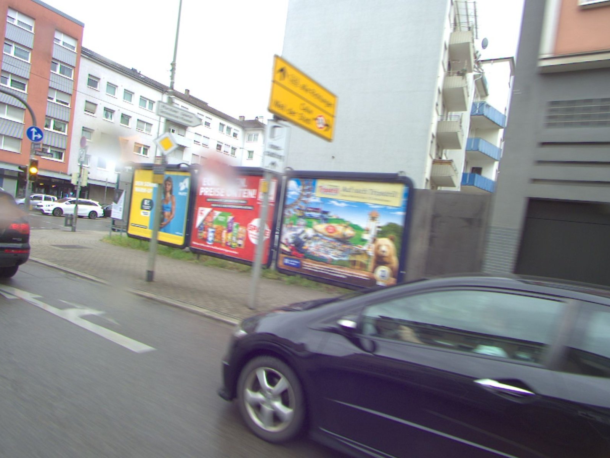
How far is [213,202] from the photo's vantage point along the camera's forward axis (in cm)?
1252

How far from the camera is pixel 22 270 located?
22.9ft

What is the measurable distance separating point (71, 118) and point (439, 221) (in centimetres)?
4308

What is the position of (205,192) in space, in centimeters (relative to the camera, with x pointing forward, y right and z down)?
(1282, -340, -119)

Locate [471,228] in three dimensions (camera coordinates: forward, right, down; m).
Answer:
(8.13, 3.57, -0.02)

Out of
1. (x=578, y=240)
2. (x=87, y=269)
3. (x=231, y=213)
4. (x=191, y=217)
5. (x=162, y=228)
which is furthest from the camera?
(x=162, y=228)

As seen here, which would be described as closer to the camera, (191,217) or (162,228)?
(191,217)

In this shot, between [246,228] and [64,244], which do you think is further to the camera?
[64,244]

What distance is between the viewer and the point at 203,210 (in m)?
12.9

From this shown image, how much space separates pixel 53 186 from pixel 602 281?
2058 inches

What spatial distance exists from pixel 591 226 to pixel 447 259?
267cm

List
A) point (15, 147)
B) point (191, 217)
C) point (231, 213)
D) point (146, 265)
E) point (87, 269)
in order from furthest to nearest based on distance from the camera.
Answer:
point (15, 147) > point (191, 217) > point (231, 213) > point (146, 265) > point (87, 269)

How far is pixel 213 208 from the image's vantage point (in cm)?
1255

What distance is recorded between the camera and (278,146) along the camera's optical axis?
7041mm

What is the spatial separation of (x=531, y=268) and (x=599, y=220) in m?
1.44

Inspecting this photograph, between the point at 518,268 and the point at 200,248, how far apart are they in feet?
30.8

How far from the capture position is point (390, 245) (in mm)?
9045

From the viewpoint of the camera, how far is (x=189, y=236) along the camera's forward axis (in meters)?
13.0

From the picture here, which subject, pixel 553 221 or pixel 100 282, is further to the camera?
pixel 100 282

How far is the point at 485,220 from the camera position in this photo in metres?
8.02

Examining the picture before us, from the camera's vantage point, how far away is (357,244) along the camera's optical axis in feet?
31.3

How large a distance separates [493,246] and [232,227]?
7.53m

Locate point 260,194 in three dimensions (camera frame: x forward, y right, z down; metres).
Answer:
(11.45, -1.35, -0.99)
